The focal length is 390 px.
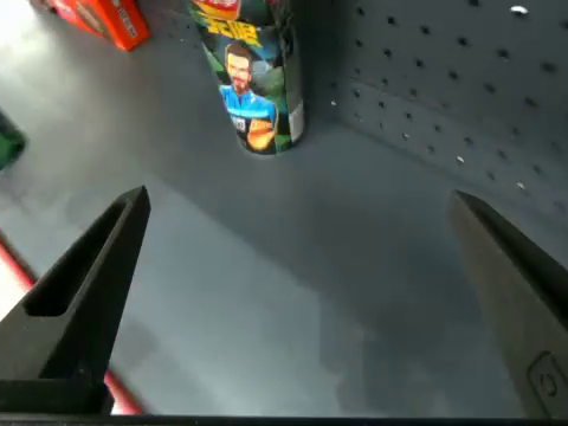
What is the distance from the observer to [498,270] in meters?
0.094

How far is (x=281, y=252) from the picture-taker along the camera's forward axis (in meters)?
0.311

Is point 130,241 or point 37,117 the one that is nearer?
point 130,241

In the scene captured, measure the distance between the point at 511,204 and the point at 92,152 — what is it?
395 mm

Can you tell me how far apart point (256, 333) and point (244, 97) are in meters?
0.183

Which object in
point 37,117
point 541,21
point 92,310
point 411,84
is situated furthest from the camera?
point 37,117

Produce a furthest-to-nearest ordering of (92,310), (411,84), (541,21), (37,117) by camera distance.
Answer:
(37,117) → (411,84) → (541,21) → (92,310)

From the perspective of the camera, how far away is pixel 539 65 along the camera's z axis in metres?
0.217

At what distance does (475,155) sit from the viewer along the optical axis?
28.8cm

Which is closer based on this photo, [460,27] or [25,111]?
[460,27]

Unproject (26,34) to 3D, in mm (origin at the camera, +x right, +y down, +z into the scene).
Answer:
(-383, -266, 556)

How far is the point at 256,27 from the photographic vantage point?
0.830 ft

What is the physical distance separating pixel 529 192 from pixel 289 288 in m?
0.186

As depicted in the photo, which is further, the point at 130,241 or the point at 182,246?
the point at 182,246

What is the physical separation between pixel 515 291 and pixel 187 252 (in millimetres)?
272

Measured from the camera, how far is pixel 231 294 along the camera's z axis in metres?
0.299

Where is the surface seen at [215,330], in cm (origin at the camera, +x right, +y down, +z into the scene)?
(-5.1, 8.8, 28.6)

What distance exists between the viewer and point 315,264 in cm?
30.1

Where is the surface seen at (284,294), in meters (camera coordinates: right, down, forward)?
(0.000, 0.062, 0.293)

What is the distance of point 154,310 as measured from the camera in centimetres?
30.1

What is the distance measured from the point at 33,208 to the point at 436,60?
382 mm

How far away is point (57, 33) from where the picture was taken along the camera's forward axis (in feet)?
1.772

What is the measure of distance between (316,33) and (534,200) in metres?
0.205
